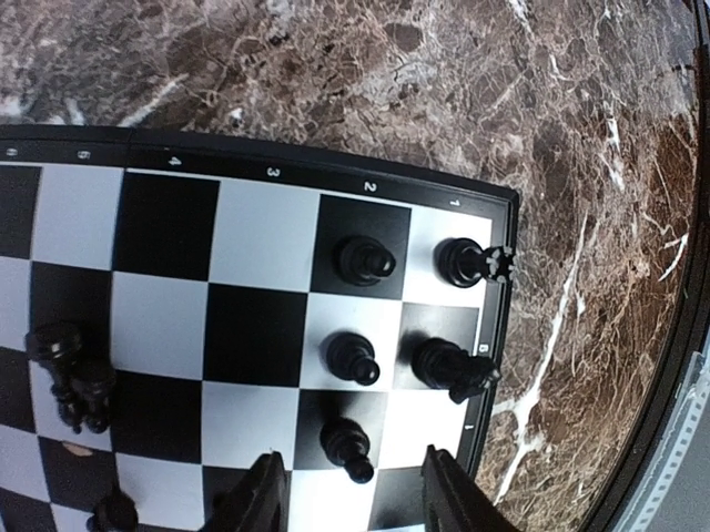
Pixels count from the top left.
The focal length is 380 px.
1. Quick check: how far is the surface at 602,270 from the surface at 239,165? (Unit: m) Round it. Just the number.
0.18
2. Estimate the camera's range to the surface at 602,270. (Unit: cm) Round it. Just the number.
17
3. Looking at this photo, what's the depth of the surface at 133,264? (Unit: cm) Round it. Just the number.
11
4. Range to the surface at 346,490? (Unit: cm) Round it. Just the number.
12
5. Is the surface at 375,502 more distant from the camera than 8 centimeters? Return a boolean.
True
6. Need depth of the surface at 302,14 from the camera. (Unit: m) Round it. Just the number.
0.13
